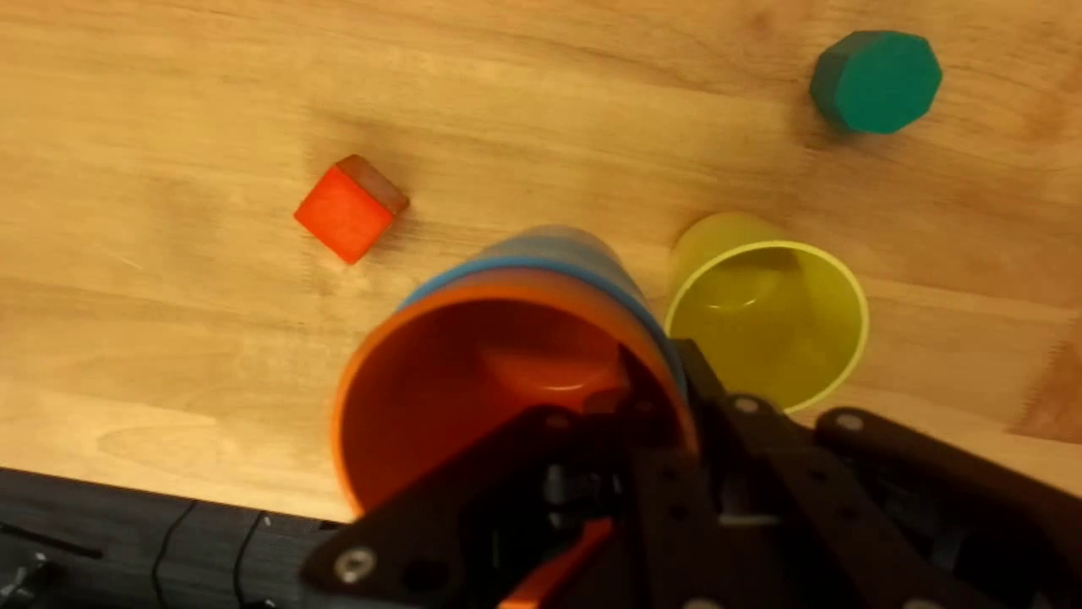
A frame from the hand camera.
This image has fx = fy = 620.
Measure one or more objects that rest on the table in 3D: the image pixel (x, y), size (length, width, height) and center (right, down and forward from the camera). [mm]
1. green octagonal block: [877, 82]; [40, 37, 38]; [137, -95, 263] mm
2. red cube: [350, 207]; [40, 38, 29]; [-92, -50, 311] mm

